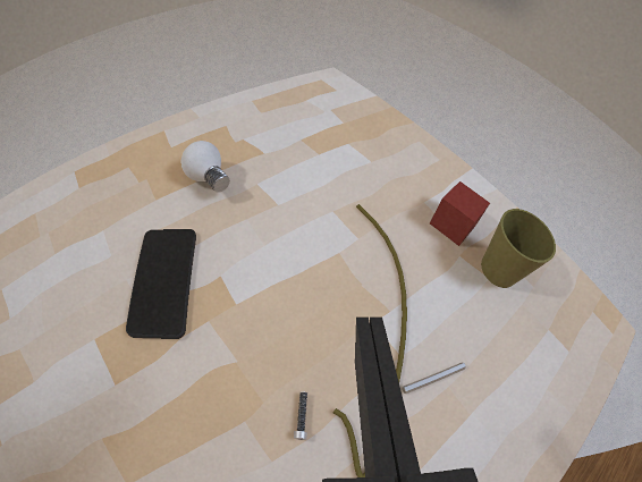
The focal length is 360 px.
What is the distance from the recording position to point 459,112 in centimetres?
251.1

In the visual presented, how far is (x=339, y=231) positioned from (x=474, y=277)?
0.608ft

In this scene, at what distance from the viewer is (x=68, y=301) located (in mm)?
352

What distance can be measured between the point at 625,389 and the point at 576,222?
44.45 inches

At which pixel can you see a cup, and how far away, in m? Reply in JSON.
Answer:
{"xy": [525, 239], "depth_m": 0.422}

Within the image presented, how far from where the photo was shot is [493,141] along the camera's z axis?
7.673ft

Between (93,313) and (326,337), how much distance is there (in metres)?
0.268

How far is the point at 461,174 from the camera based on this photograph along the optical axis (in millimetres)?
555

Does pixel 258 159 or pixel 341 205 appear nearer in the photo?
pixel 341 205

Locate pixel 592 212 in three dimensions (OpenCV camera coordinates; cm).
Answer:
(193.0, -21.7, 203.3)

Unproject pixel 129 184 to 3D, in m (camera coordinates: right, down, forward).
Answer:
(-0.280, -0.084, 0.469)

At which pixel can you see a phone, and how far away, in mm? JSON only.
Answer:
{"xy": [162, 285], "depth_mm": 373}

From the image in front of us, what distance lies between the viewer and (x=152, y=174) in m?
0.485

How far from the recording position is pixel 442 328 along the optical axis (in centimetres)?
38.5

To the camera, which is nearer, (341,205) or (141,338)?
(141,338)

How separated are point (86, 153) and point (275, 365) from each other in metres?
0.471

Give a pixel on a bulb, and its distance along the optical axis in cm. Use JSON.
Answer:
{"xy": [204, 165], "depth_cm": 44.3}

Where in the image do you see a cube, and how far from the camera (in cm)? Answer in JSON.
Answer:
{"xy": [458, 212], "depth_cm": 43.0}

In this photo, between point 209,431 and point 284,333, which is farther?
point 284,333

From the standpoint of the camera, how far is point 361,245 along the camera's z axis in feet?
1.457

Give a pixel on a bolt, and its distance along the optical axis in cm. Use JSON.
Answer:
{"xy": [302, 417], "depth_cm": 30.6}

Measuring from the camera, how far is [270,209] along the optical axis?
46.5cm
